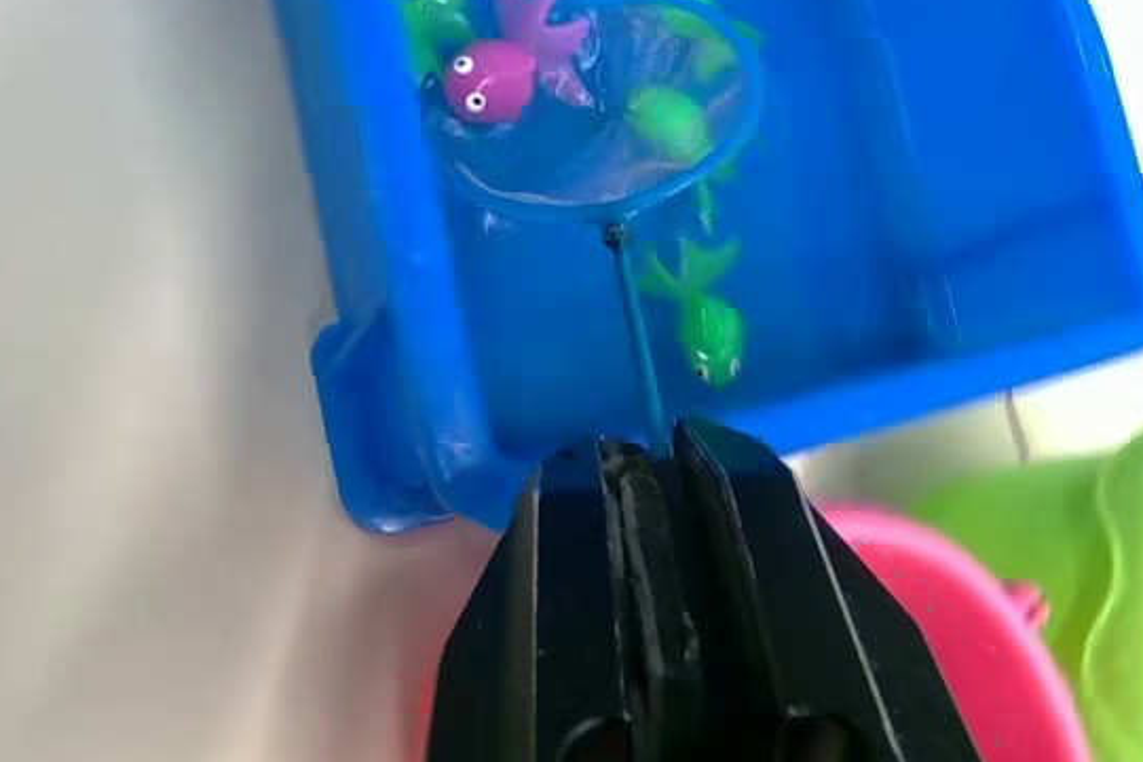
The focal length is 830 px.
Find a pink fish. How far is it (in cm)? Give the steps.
Pixel: (491, 81)
Edges: (444, 82), (535, 82)
Size in the image = 535 − 444 = 91 px
Real size ≈ 2.2 cm
Distance = focal length × real size / size in the image = 830 × 2.2 / 91 = 20.1 cm
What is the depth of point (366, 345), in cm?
17.0
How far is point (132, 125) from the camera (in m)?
0.192
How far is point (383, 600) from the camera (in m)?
0.194
